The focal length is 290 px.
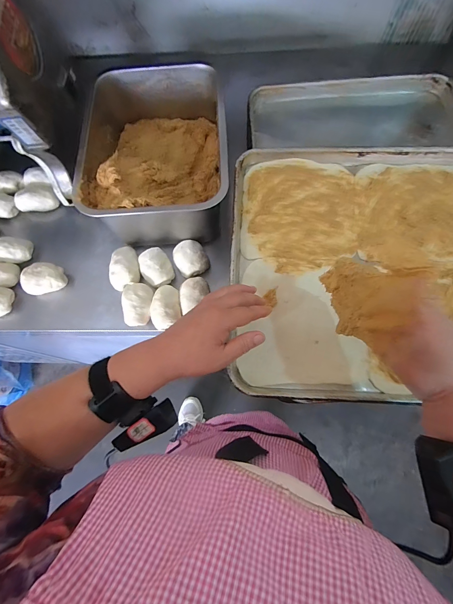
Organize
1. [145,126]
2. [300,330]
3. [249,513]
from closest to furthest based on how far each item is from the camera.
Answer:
[249,513] → [300,330] → [145,126]

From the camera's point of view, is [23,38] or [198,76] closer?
[23,38]

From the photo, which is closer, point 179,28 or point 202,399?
point 179,28

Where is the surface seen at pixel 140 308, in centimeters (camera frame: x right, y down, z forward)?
(-16.0, 1.2, 53.9)

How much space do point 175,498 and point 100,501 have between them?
0.181 feet

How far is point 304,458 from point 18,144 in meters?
0.653

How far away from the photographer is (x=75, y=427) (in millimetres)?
281

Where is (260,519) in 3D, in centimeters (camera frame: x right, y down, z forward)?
(2.4, 15.4, 20.4)

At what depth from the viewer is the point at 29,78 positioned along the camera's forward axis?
44.7 centimetres

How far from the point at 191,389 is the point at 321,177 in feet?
3.295

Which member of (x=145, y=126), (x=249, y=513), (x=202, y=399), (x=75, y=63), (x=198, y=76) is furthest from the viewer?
(x=202, y=399)

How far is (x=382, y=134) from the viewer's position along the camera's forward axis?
0.569 meters

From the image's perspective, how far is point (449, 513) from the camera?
228 mm

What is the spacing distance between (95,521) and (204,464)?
88 mm

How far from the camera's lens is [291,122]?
570 millimetres

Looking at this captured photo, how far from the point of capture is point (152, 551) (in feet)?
0.609

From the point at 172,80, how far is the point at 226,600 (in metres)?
0.779

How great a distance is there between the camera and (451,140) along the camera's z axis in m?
0.535

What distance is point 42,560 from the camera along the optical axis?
0.174 metres

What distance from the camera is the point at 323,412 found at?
3.988ft

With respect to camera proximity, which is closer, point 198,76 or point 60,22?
point 198,76

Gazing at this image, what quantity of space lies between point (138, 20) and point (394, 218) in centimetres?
84.8

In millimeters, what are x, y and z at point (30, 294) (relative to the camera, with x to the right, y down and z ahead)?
(-391, -16, 576)
